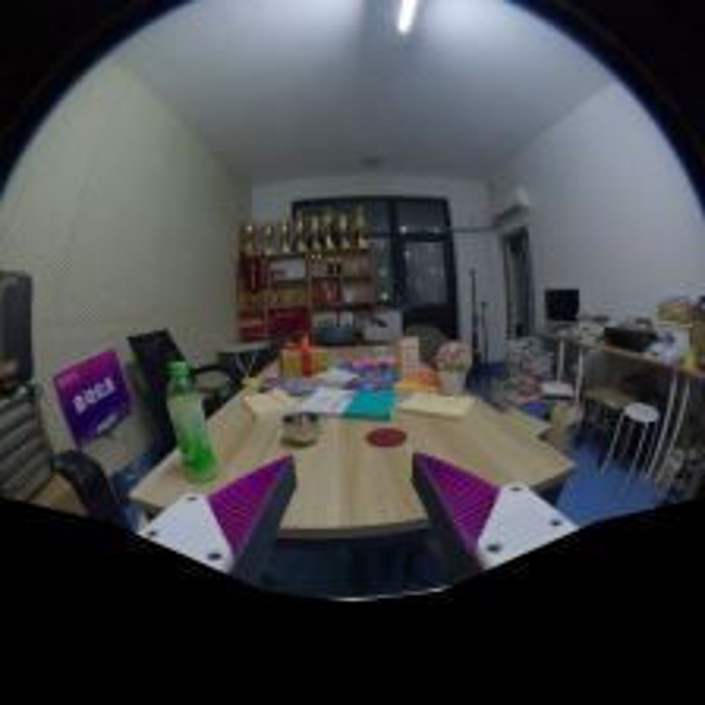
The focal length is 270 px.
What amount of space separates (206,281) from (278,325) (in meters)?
1.15

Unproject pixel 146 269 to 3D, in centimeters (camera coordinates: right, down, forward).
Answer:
(-152.8, -60.2, 151.2)

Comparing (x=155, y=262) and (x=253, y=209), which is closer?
(x=155, y=262)

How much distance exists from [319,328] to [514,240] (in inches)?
125.24

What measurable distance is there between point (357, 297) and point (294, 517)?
132.20 inches

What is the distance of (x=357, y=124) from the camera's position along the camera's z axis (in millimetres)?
2101

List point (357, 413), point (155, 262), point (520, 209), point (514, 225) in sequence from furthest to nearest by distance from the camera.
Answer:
point (514, 225), point (520, 209), point (155, 262), point (357, 413)

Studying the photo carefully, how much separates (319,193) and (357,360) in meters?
3.25

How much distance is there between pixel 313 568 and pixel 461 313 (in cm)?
376.9

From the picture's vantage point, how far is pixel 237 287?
130.42 inches

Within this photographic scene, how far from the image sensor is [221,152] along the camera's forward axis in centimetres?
219.3

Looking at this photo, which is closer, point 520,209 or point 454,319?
point 520,209

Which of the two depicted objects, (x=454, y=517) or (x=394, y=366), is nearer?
(x=454, y=517)

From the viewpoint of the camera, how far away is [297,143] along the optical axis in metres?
2.38

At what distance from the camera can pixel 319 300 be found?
346.1cm

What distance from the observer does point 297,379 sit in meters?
1.06

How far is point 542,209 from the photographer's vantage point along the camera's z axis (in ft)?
7.40

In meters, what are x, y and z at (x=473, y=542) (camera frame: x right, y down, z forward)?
(0.039, 0.062, 0.066)

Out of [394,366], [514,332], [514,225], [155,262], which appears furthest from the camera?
[514,332]

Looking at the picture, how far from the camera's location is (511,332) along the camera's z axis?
3.81m

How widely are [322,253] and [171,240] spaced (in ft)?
6.55

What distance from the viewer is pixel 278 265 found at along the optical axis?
342.1 centimetres

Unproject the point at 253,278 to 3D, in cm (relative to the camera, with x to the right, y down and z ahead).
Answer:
(-130.4, -93.6, 330.7)
